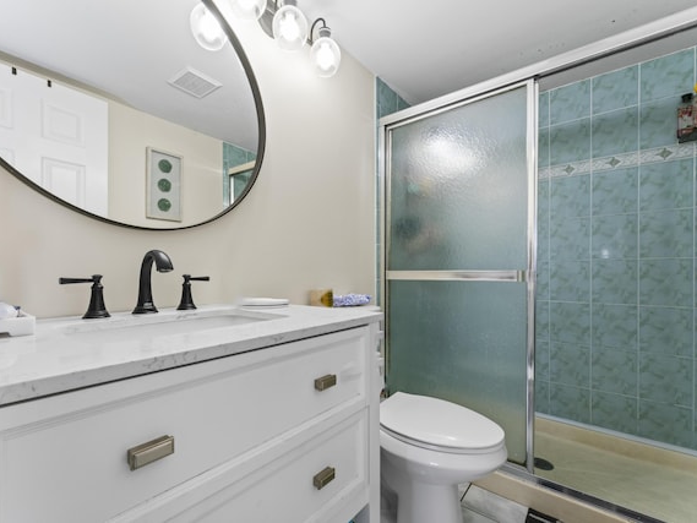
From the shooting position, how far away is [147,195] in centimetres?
97

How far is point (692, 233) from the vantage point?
1822mm

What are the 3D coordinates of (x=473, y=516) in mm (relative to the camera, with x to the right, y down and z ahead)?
(511, 1047, 1425)

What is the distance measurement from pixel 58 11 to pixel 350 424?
1.23 metres

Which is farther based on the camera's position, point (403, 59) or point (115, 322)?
point (403, 59)

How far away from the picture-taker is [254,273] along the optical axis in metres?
1.28

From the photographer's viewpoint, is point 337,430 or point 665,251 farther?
point 665,251

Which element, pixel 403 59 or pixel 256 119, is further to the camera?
pixel 403 59

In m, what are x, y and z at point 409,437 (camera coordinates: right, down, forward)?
(0.21, 0.62, 1.21)

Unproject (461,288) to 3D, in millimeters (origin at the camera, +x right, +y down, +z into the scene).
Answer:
(547, 132, 1694)

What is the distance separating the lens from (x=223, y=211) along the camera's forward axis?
116cm

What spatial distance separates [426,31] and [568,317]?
1.82m

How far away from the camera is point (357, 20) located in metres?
1.57

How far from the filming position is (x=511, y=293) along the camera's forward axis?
1.53 metres

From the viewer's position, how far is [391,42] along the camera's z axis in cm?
172

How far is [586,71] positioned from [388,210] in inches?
42.8

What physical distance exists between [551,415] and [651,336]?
0.71 m

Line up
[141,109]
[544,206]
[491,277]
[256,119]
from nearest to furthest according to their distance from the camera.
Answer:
[141,109] < [256,119] < [491,277] < [544,206]

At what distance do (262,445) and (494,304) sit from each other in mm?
1280

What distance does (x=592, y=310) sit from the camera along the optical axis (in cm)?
208

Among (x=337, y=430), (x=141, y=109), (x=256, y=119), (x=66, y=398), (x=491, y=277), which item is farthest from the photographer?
(x=491, y=277)

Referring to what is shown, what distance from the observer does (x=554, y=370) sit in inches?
85.9

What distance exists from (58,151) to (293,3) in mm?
946
